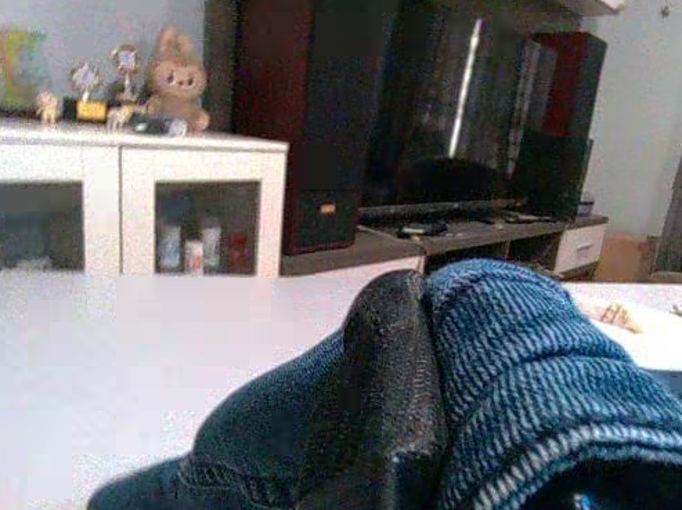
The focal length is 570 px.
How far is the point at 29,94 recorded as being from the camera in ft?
3.79

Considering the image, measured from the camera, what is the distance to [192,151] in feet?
3.41

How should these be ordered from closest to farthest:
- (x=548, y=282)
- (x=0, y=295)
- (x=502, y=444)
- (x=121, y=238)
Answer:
(x=502, y=444) → (x=548, y=282) → (x=0, y=295) → (x=121, y=238)

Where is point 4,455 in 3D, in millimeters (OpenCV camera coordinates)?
(-222, 133, 387)

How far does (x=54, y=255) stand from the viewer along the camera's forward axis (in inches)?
37.67

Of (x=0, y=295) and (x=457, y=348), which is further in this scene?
(x=0, y=295)

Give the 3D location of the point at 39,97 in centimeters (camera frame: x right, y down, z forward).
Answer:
(-59.0, -31.0, 114.5)

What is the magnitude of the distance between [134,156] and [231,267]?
0.33 meters

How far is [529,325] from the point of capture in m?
0.07

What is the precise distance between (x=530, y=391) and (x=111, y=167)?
1.00m

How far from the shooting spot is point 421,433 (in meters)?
0.06

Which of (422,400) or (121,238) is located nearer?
(422,400)

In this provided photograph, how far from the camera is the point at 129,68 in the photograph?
1288 mm

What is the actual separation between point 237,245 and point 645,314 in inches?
31.53

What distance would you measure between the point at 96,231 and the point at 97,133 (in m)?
0.17

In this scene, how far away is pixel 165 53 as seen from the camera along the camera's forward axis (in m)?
1.32

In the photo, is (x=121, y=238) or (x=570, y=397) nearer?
(x=570, y=397)

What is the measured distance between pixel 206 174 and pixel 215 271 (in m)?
0.23

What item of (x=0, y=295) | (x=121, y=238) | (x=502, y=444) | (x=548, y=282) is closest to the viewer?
(x=502, y=444)

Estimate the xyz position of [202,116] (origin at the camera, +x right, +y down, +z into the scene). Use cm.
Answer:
(-33.3, -33.4, 138.7)

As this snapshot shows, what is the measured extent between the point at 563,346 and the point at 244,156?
3.575ft

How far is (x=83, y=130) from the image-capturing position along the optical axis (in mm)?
1020

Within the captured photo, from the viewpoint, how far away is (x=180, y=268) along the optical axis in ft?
3.73
